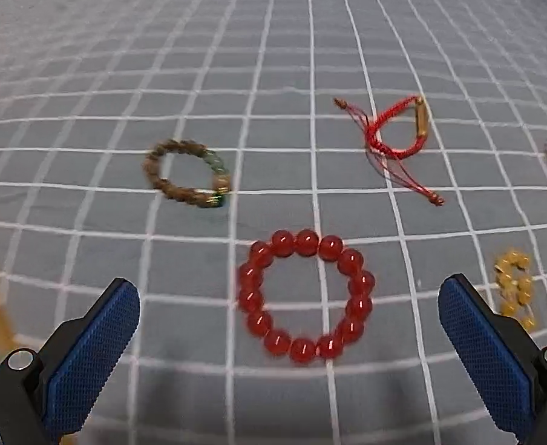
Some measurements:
**Could you estimate how far pixel (x=177, y=232) is from the camera?
[a] 22 centimeters
[b] 39 centimeters
[c] 12 centimeters**
a

**depth from camera for pixel (x=22, y=172)
[a] 13 centimeters
[b] 24 centimeters**
b

**Please tell me the depth of pixel (x=379, y=129) as seen from the camera.
[a] 16 centimeters
[b] 27 centimeters
[c] 9 centimeters**
b

**Looking at this photo, would you say pixel (x=396, y=374) is nearer to the camera than pixel (x=353, y=124)?
[a] No
[b] Yes**
b

